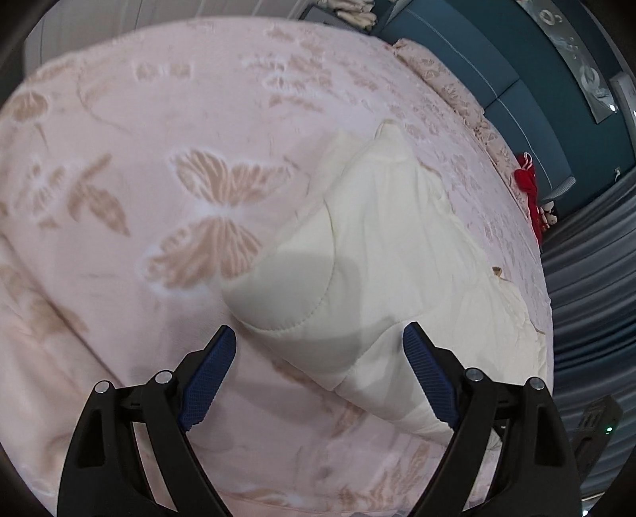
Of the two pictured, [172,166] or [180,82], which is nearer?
[172,166]

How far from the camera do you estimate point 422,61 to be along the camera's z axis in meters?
0.916

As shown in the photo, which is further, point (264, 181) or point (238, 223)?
point (264, 181)

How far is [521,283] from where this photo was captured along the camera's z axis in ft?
1.785

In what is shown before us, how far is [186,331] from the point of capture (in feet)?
0.362

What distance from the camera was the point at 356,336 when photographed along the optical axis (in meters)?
0.117

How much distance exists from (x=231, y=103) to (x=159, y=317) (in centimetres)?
20.1

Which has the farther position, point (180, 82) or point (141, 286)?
point (180, 82)

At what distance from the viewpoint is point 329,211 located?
0.126 metres

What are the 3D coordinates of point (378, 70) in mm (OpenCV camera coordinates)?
(173, -544, 541)

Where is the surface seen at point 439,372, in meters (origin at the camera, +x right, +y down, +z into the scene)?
(0.044, 0.041, 0.075)

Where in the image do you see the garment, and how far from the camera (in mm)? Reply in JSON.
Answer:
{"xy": [378, 259], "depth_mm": 134}

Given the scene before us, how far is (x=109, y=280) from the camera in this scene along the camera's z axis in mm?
94

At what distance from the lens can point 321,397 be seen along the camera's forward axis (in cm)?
14.0

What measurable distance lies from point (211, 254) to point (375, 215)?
0.328ft

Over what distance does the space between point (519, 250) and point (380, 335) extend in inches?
34.89

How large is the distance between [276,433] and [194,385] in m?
0.080

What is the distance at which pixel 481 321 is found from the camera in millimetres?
185
